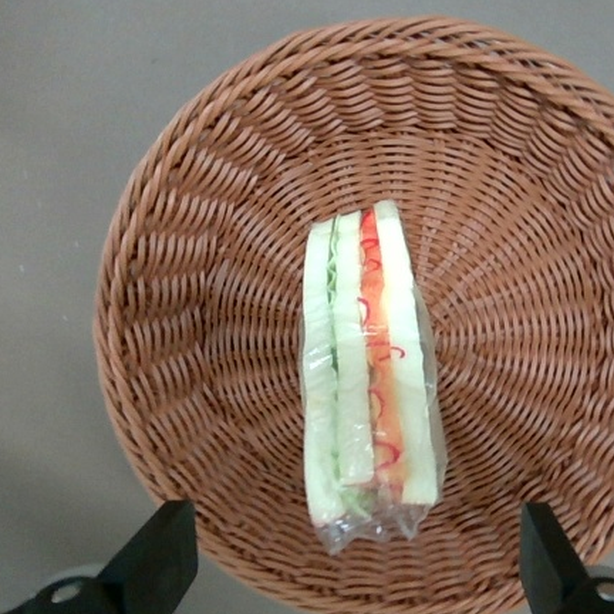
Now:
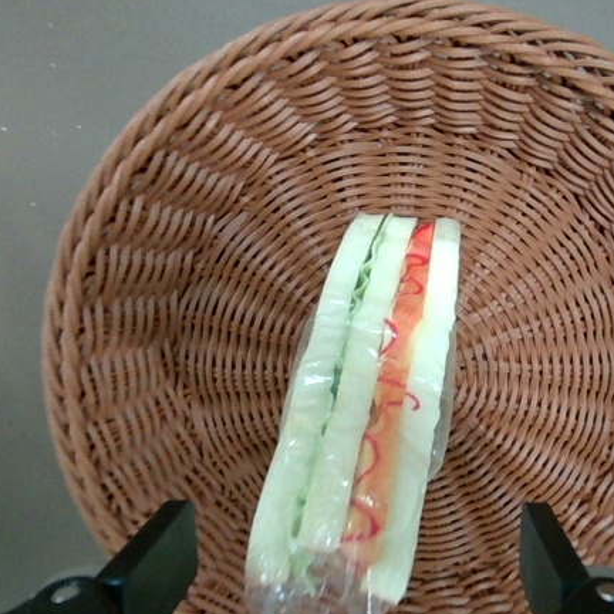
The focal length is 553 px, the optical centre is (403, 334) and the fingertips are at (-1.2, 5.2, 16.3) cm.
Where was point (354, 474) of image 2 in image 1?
[370, 421]
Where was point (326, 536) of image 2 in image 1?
[357, 468]
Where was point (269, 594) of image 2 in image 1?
[333, 528]
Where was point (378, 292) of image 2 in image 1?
[346, 279]
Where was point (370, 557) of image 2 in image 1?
[400, 476]
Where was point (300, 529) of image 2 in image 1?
[340, 473]
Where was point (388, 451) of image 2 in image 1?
[389, 394]
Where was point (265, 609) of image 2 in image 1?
[333, 538]
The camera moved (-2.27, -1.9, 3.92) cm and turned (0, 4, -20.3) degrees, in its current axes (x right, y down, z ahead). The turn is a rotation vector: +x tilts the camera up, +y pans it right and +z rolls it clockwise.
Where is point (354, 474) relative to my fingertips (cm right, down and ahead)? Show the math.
Same point in image 1: (370, 421)
Lens distortion: small
Corrected for the turn = (370, 421) rotated by (0, -4, 20.3) degrees = (303, 398)
Shift in y = 398 - 474 = -76 px
Pixels from centre = 398 - 334 = 64 px
Depth = (focal length × move down - pixels from centre × move ahead) / shift = (553 × (-1.9) - 64 × 3.92) / (-76) = (-1050.7 - 250.88) / (-76) = -1301.58 / (-76) = 17.1 cm
Right of the camera = (x - centre x) × depth / focal length = (354 - 403) × 17.1 / 553 = -1.5 cm
Down from the camera = (y - centre y) × depth / focal length = (474 - 334) × 17.1 / 553 = 4.3 cm
From the fingertips = (right, down, depth) - fingertips = (-1.5, 4.3, 17.1) - (-1.2, 5.2, 16.3) = (-0.3, -0.9, 0.8) cm
Between the fingers? maybe
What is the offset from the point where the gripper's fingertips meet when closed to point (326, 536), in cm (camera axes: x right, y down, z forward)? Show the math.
Same point in image 1: (357, 468)
Lens distortion: small
Corrected for the turn = (357, 468) rotated by (0, -4, 20.3) degrees = (274, 438)
Shift in y = 438 - 536 = -98 px
Pixels from centre = 438 - 334 = 104 px
Depth = (focal length × move down - pixels from centre × move ahead) / shift = (553 × (-1.9) - 104 × 3.92) / (-98) = (-1050.7 - 407.68) / (-98) = -1458.38 / (-98) = 14.9 cm
Right of the camera = (x - centre x) × depth / focal length = (326 - 403) × 14.9 / 553 = -2.1 cm
Down from the camera = (y - centre y) × depth / focal length = (536 - 334) × 14.9 / 553 = 5.4 cm
From the fingertips = (right, down, depth) - fingertips = (-2.1, 5.4, 14.9) - (-1.2, 5.2, 16.3) = (-0.9, 0.2, -1.4) cm
Between the fingers? yes
